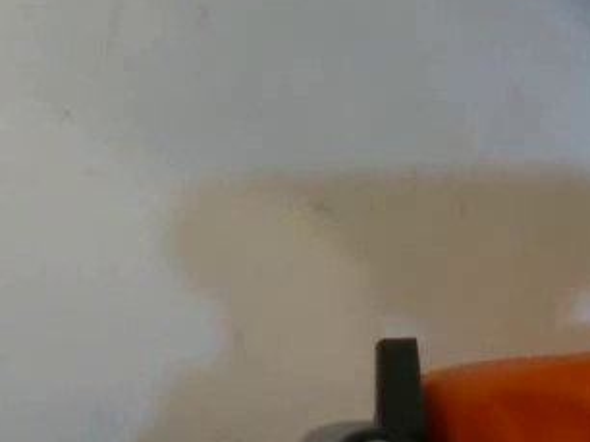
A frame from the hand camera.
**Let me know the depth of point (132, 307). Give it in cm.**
25.4 cm.

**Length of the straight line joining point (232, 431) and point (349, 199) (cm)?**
Around 5.5 cm.

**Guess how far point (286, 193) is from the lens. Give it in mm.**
Roughly 246 mm from the viewpoint.

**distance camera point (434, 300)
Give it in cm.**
The depth is 24.1 cm.

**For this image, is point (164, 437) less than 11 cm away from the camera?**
No

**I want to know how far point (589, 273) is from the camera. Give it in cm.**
23.5 cm from the camera.

